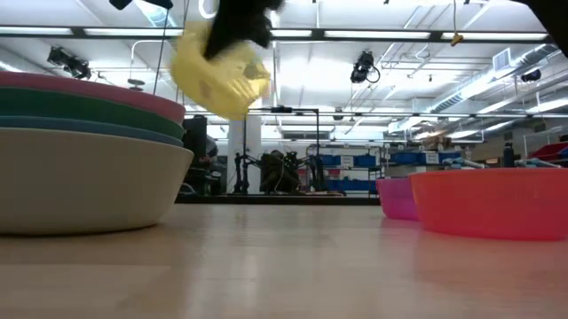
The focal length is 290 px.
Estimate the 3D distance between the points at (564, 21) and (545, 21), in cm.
1.9
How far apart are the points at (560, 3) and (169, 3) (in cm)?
52.5
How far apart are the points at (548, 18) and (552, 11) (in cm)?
0.8
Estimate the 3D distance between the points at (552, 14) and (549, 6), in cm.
1.1
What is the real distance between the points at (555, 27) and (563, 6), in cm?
2.6
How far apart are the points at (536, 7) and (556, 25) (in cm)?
3.2
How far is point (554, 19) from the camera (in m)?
0.356
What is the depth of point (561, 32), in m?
0.358
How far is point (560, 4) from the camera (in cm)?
34.2
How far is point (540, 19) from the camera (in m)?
0.367
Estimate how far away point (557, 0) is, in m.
0.341
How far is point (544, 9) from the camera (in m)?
0.357
